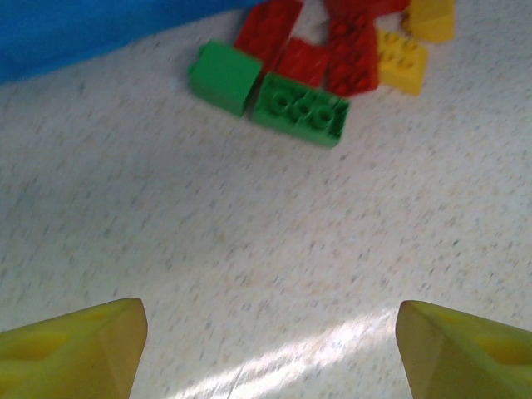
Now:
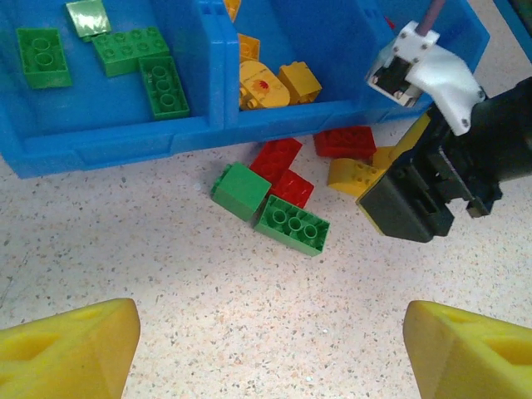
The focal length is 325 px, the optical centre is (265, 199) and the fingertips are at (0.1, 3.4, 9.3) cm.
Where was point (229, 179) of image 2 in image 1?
[204, 68]
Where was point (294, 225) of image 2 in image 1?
[303, 109]
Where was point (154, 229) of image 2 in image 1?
[127, 143]
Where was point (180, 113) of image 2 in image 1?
out of view
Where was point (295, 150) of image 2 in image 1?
[295, 12]
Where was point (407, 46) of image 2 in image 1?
out of view
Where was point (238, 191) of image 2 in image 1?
[220, 81]
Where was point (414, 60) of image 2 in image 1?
out of view
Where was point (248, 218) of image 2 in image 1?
[241, 112]
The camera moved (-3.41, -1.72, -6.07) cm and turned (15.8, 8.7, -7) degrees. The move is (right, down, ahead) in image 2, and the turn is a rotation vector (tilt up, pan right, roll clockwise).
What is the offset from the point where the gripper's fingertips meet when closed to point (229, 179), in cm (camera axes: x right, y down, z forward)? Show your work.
Same point in image 1: (204, 68)
Lens distortion: small
Corrected for the turn = (204, 68) rotated by (-15.8, -8.7, 7) degrees = (168, 152)
Shift in x = 168 - 229 = -61 px
Pixels from centre = 168 - 265 = -97 px
Depth = (focal length · move right - pixels from centre · move ahead) / shift = (325 · (-3.41) - (-97) · (-6.07)) / (-61) = (-1108.25 - 588.79) / (-61) = -1697.04 / (-61) = 27.8 cm
Right of the camera ≈ -3.2 cm
Down from the camera ≈ -1.6 cm
From the fingertips = (right, down, depth) - fingertips = (-3.2, -1.6, 27.8) - (0.1, 3.4, 9.3) = (-3.3, -5.0, 18.5) cm
Would the fingertips close on that exact spot? no
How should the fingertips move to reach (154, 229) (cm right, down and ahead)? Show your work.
Same point in image 1: (127, 143)
Lens distortion: small
Corrected for the turn = (127, 143) rotated by (-15.8, -8.7, 7) degrees = (70, 212)
Shift in x = 70 - 154 = -84 px
Pixels from centre = 70 - 265 = -195 px
Depth = (focal length · move right - pixels from centre · move ahead) / shift = (325 · (-3.41) - (-195) · (-6.07)) / (-84) = (-1108.25 - 1183.65) / (-84) = -2291.9 / (-84) = 27.3 cm
Right of the camera = (x - centre x) · depth / focal length = (154 - 265) · 27.3 / 325 = -9.3 cm
Down from the camera = (y - centre y) · depth / focal length = (229 - 199) · 27.3 / 325 = 2.5 cm
From the fingertips = (right, down, depth) - fingertips = (-9.3, 2.5, 27.3) - (0.1, 3.4, 9.3) = (-9.4, -0.9, 18.0) cm
Would the fingertips close on that exact spot? no
